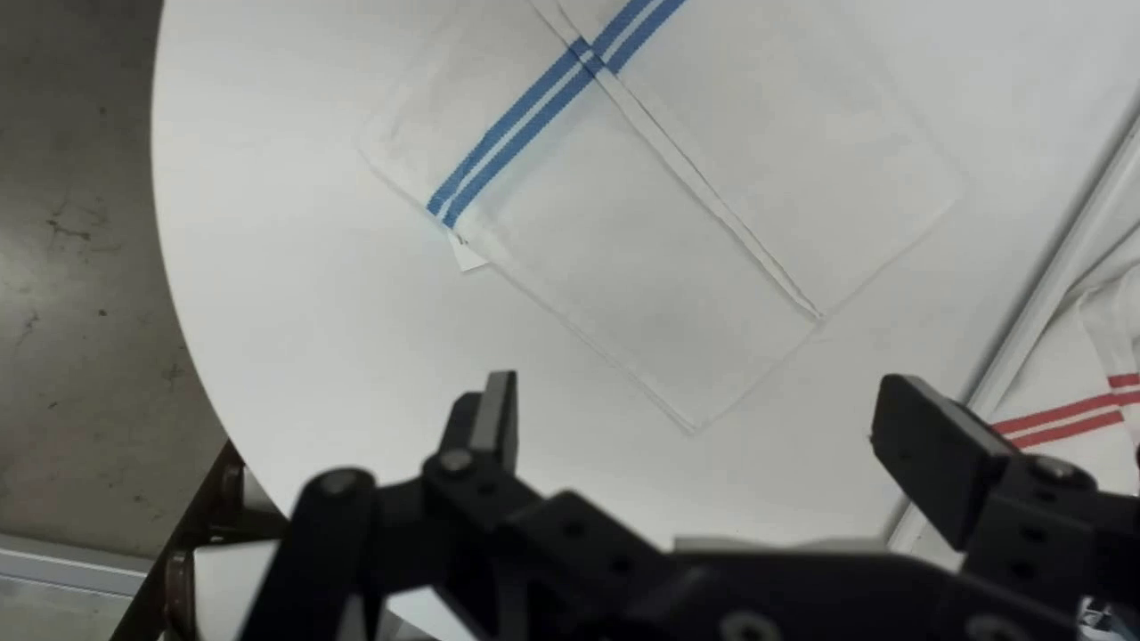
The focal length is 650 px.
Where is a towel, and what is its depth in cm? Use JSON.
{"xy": [500, 139], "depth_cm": 43.4}
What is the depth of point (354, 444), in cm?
51.7
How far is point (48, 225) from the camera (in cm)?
112.2
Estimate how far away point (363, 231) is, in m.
0.45
